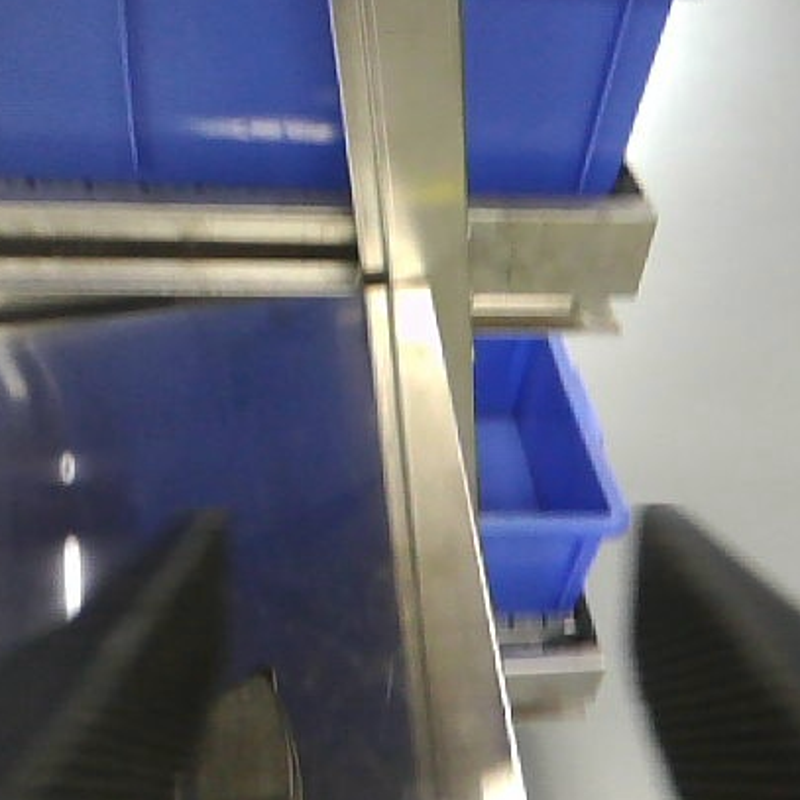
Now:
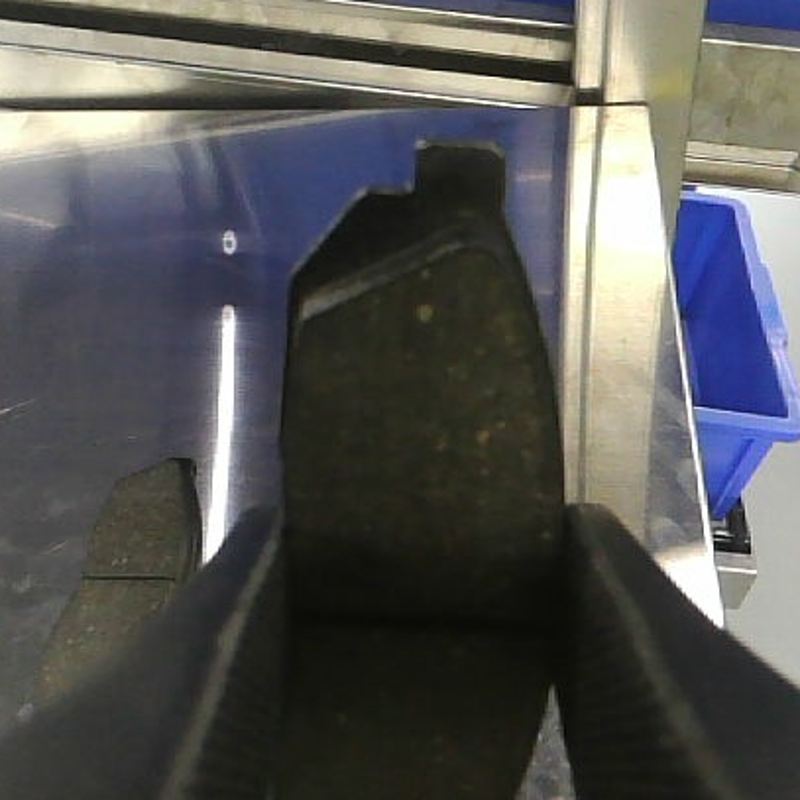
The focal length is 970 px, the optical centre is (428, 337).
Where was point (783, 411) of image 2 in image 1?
[606, 507]
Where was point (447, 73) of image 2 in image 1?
[241, 264]
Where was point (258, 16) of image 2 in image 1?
[45, 227]
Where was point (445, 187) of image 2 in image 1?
moved
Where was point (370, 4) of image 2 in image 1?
[156, 205]
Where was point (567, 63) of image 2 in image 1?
[353, 245]
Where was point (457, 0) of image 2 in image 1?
[241, 194]
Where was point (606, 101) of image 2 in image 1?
[392, 283]
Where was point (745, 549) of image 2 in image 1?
[593, 641]
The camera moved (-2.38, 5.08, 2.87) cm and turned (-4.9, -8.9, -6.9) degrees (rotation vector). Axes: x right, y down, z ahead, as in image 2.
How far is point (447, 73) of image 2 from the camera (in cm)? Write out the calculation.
Match in image 1: (241, 264)
Lens distortion: small
Without the rotation = (241, 264) rotated by (4.9, 8.9, 6.9) degrees = (407, 169)
Parallax in y = 169 - 73 = 96 px
Pixels from centre = 169 - 337 = -168 px
Depth = (focal length * move down - pixels from centre * move ahead) / parallax = (970 * 5.08 - (-168) * 2.87) / 96 = (4927.6 - (-482.16)) / 96 = 5409.76 / 96 = 56.4 cm
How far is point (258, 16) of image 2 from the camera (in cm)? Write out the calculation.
Match in image 1: (45, 227)
Lens distortion: small
Without the rotation = (45, 227) rotated by (4.9, 8.9, 6.9) degrees = (226, 114)
Parallax in y = 114 - 16 = 98 px
Pixels from centre = 114 - 337 = -223 px
Depth = (focal length * move down - pixels from centre * move ahead) / parallax = (970 * 5.08 - (-223) * 2.87) / 98 = (4927.6 - (-640.01)) / 98 = 5567.61 / 98 = 56.8 cm
